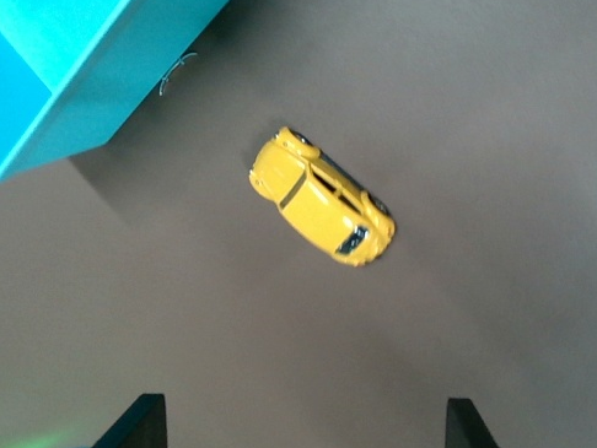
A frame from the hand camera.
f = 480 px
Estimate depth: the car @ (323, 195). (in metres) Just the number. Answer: 0.302
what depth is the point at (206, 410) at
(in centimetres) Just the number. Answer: 42.4
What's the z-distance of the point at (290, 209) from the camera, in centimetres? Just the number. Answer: 31.2
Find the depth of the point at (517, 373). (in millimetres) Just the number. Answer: 323
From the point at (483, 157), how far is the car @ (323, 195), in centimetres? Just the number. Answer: 10.3
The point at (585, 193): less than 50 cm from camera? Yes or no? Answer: Yes.
